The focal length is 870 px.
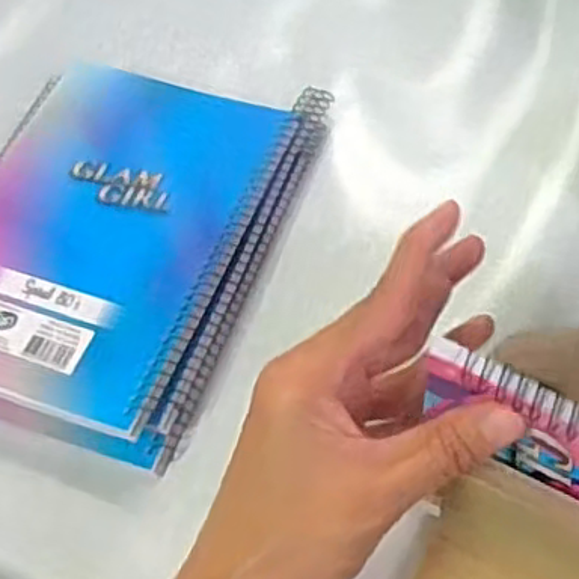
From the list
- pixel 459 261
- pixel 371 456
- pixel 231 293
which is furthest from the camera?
pixel 231 293

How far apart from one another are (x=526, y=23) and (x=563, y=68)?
4.7cm

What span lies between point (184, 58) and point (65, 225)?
6.13 inches

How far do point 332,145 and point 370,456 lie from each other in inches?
10.97

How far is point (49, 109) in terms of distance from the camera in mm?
529

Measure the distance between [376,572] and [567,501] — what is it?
126 millimetres

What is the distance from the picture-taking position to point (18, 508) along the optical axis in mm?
440

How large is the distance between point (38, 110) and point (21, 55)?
91mm

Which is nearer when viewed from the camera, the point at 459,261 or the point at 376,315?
the point at 376,315

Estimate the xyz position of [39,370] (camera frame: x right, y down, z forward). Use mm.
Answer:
(-117, 37, 446)

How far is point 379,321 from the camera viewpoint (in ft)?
0.97

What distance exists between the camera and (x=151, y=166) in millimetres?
500

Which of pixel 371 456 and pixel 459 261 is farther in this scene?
pixel 459 261

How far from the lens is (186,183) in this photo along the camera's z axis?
49.4 centimetres

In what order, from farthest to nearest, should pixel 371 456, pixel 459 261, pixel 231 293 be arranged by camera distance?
1. pixel 231 293
2. pixel 459 261
3. pixel 371 456

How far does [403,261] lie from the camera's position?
0.990 feet

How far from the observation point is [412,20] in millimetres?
576

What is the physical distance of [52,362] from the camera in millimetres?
447

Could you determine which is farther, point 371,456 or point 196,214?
point 196,214

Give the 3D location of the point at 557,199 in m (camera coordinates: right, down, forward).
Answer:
(0.158, -0.053, 0.495)

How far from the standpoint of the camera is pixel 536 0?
0.56m

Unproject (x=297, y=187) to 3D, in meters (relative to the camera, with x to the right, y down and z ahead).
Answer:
(0.006, -0.061, 0.515)

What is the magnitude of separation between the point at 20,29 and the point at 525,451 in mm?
477
